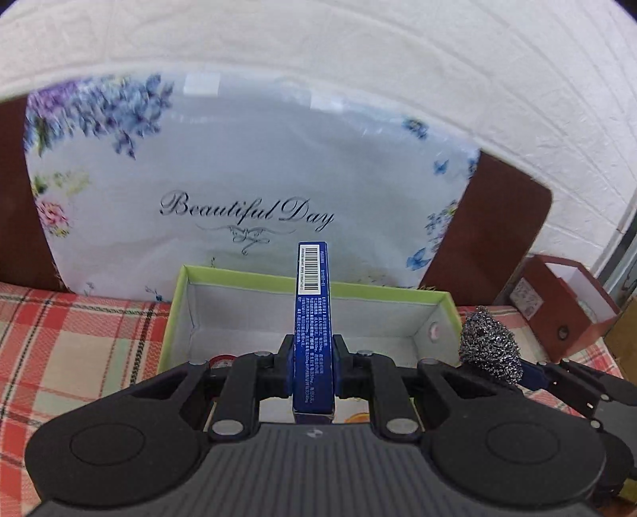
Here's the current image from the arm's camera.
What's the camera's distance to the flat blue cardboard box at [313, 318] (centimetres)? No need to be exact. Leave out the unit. 14
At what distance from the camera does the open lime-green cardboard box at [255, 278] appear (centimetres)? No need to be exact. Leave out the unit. 26
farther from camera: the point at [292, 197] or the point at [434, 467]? point at [292, 197]
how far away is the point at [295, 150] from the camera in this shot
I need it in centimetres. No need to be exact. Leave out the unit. 24
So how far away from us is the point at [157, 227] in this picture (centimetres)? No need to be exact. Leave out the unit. 26
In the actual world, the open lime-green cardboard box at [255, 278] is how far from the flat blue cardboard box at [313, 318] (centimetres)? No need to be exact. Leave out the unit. 14
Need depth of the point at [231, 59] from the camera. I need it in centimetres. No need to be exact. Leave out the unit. 20
